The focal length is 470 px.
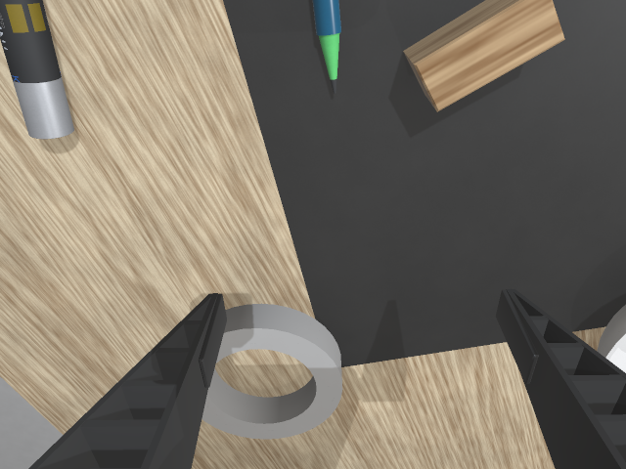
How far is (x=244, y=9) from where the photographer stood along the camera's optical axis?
22.5cm

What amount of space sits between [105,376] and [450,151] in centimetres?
29.5

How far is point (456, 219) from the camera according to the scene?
11.17 inches

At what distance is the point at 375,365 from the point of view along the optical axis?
350mm

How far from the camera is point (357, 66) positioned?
0.238 metres

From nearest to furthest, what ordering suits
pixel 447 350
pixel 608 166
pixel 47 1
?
pixel 47 1 < pixel 608 166 < pixel 447 350

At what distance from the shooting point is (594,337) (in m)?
0.333

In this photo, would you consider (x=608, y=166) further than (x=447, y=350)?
No

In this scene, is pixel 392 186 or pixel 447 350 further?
pixel 447 350

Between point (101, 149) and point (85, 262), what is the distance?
8.1 centimetres

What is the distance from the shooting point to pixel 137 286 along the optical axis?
0.314 metres

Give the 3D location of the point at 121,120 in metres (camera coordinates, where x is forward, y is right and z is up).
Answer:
(0.255, -0.102, 0.061)

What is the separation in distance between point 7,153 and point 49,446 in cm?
203.2

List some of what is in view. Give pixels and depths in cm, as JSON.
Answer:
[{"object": "block", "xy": [482, 47], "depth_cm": 20.2}, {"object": "battery", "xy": [33, 66], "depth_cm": 22.2}]

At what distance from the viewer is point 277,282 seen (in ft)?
1.019

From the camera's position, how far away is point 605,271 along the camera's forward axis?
302 millimetres

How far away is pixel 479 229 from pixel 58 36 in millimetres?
251

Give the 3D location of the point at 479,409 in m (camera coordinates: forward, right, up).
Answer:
(0.375, 0.134, -0.141)
